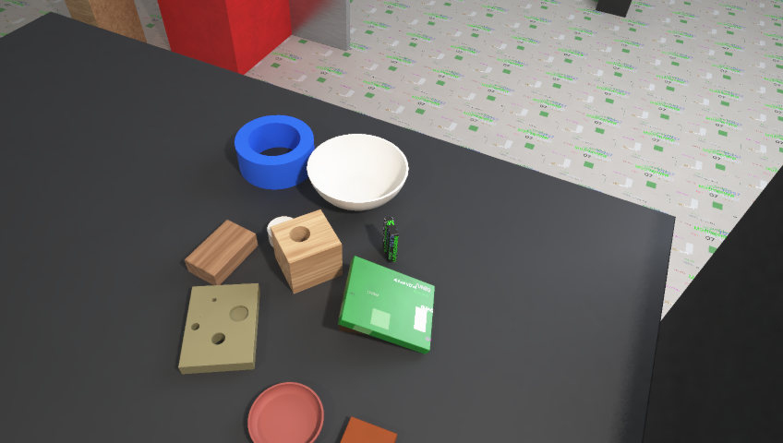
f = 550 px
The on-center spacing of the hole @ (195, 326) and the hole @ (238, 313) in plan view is 50 mm.
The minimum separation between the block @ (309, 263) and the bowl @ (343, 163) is 35 mm.
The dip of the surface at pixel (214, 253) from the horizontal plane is 0 degrees.
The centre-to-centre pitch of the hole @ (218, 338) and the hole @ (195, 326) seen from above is 33 mm.
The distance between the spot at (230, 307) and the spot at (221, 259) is 68 mm.
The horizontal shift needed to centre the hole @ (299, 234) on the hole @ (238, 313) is 108 mm.
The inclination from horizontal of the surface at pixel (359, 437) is 0 degrees.
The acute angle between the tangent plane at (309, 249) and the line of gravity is 89 degrees.
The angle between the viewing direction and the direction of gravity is 42 degrees.
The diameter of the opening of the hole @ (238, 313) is 22 mm.
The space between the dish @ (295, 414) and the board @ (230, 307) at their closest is 36 mm.
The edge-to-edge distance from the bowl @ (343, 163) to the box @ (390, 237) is 37 mm.
